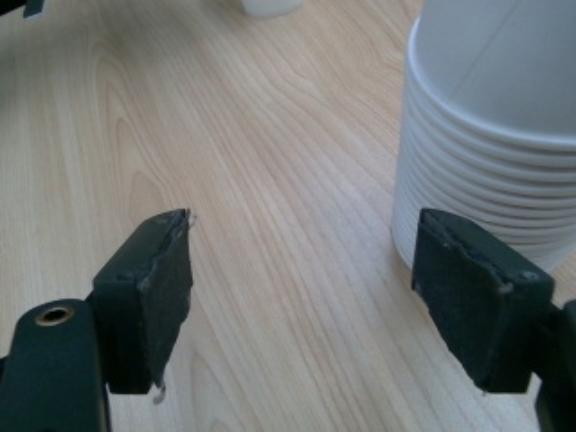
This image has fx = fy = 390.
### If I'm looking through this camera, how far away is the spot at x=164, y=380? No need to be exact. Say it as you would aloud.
eighteen centimetres

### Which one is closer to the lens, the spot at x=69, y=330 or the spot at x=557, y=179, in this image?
the spot at x=69, y=330

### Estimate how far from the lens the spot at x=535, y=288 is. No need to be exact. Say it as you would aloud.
seven centimetres

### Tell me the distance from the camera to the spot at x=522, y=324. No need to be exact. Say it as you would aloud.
seven centimetres

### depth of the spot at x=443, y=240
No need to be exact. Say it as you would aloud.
nine centimetres

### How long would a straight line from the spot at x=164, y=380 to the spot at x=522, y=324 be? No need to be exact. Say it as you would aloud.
sixteen centimetres

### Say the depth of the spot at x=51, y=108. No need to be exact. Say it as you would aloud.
thirty-one centimetres

